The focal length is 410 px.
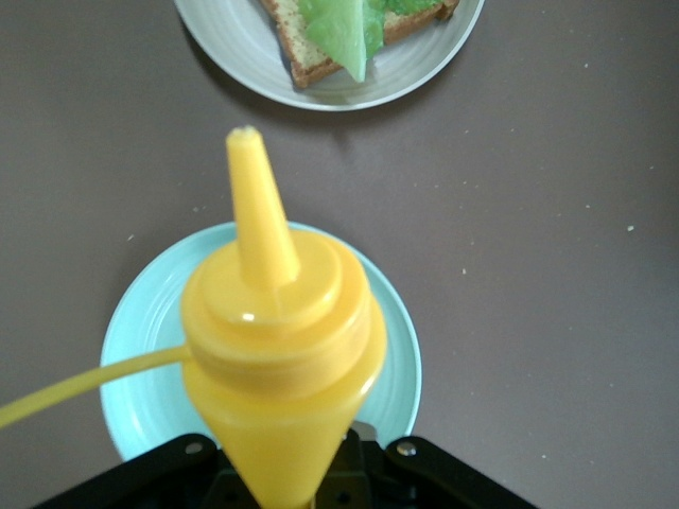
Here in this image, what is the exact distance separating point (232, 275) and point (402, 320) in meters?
0.174

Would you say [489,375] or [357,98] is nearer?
[357,98]

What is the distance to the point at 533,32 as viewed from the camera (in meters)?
0.278

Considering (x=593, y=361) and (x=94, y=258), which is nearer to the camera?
(x=94, y=258)

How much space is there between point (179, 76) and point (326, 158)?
0.109 meters

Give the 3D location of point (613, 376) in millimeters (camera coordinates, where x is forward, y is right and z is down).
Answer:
(296, 198, 88)

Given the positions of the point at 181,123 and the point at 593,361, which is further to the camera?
the point at 593,361

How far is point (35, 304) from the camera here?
0.267 m

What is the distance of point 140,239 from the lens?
0.880ft

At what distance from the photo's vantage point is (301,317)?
97 millimetres

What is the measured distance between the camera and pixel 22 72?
10.22 inches

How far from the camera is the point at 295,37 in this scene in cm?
24.8

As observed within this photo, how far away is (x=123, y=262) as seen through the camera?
26.9cm

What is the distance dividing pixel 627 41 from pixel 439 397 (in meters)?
0.280

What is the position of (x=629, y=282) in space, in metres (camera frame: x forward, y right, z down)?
(0.293, 0.207, 0.019)

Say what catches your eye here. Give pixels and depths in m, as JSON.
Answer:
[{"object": "beige plate", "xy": [414, 64], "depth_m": 0.263}]

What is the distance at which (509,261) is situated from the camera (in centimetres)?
28.6

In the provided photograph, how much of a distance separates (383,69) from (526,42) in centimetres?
10.3
